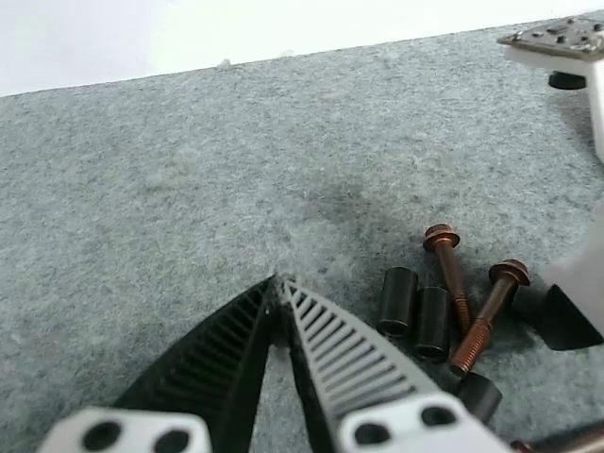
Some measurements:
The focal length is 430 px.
1. what depth is the spot at pixel (298, 41) at
Somewhere near 42.5 centimetres.
2. Looking at this photo, what's the depth of the spot at pixel (495, 290)?
Estimated at 21.9 centimetres.
3. Give an estimate of the distance between the spot at pixel (122, 136) and the spot at pixel (407, 281).
roughly 27.3 centimetres
4. I want to know how far the spot at pixel (420, 154) is from the camera.
Its depth is about 31.2 centimetres.
